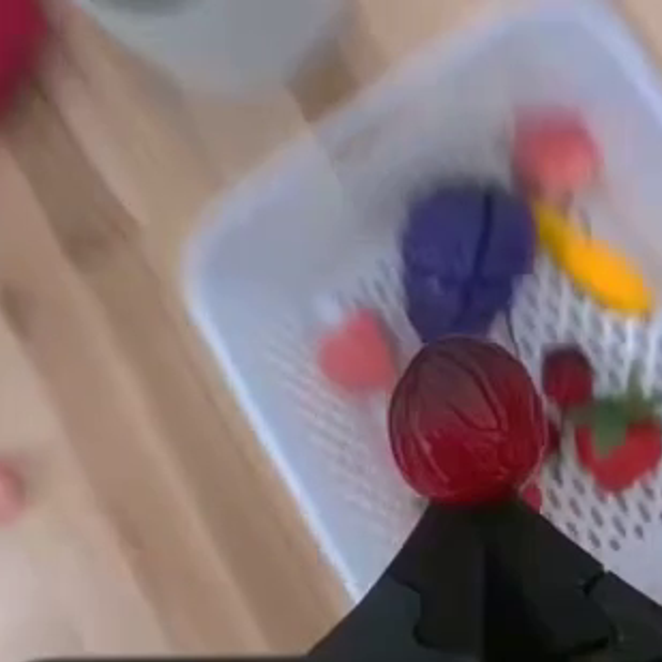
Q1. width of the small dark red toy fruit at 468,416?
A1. The real width of the small dark red toy fruit at 468,416 is roughly 0.9 inches.

